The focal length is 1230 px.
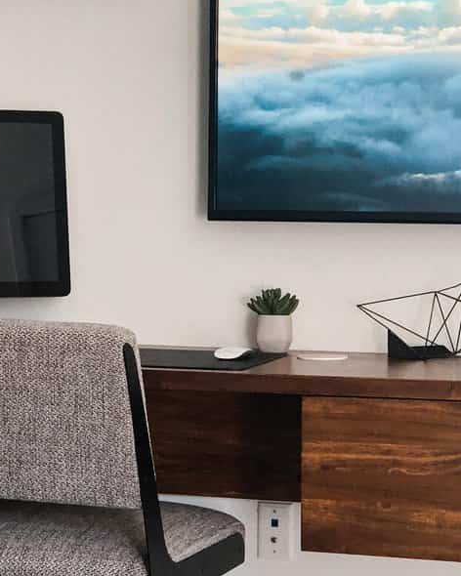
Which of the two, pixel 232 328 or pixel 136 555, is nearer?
pixel 136 555

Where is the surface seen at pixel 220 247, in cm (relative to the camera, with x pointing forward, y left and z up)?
(267, 2, 9)

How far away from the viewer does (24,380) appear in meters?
1.97

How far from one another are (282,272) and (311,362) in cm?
30

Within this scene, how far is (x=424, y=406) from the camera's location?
2112 mm

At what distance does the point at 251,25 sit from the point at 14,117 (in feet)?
1.76

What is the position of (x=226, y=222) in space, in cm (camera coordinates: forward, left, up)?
(266, 1, 14)

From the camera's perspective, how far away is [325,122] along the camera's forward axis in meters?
2.56

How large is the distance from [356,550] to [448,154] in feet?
2.74

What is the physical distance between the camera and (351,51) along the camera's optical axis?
100 inches

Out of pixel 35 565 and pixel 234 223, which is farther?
pixel 234 223

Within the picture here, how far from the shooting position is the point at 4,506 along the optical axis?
94.6 inches

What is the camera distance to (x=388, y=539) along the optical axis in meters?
2.13

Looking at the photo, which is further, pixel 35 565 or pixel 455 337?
pixel 455 337

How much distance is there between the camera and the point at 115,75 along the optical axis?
2709mm

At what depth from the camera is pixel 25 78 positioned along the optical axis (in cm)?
276

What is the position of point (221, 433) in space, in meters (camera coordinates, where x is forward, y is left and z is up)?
(2.65, 0.02, -0.31)

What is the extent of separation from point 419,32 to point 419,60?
55mm

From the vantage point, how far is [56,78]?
2742 millimetres

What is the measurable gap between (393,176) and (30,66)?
86 cm

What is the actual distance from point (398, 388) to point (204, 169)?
78 centimetres
